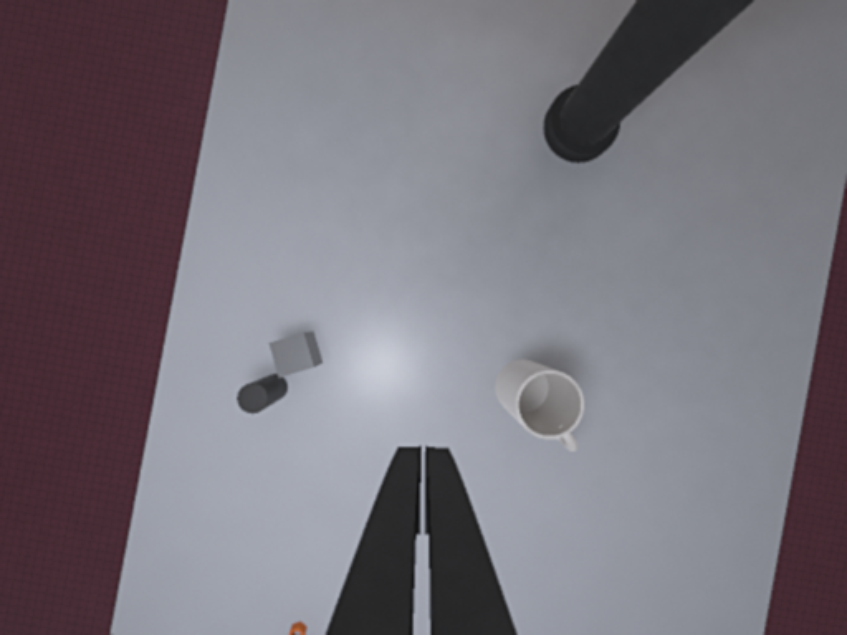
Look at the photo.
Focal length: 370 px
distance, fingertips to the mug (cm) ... 36
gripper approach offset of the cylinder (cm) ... 26
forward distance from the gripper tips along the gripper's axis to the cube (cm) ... 29
